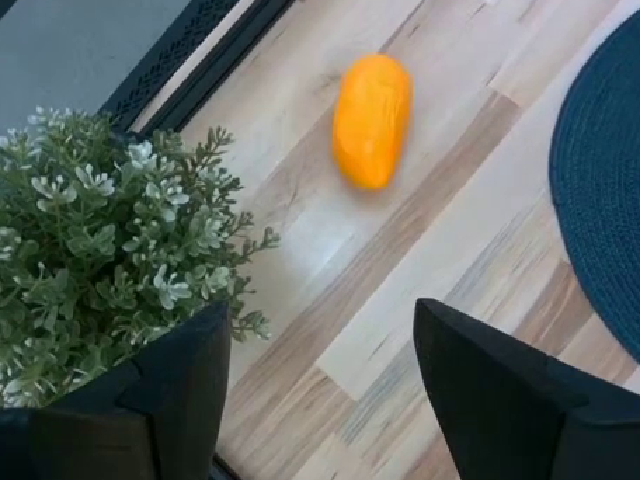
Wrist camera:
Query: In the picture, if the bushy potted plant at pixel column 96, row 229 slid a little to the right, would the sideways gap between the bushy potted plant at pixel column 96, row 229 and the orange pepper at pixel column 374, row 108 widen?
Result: no
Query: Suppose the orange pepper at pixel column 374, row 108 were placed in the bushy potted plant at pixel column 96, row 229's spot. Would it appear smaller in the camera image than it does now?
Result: no
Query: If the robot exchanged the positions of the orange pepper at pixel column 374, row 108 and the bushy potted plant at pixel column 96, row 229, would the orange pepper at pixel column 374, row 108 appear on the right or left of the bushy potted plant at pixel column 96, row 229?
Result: left
